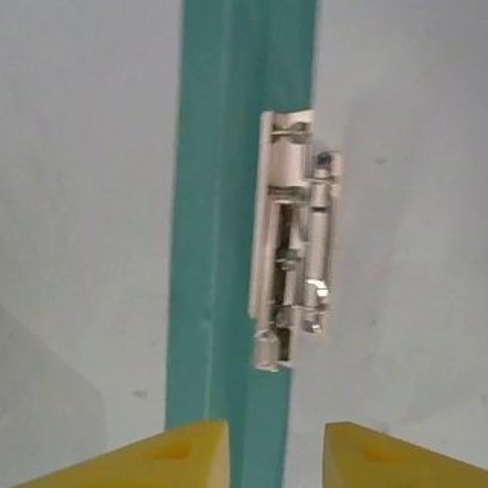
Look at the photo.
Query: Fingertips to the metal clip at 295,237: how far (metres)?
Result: 0.143
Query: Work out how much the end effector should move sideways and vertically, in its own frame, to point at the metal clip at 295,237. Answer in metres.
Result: 0.008 right; 0.033 down
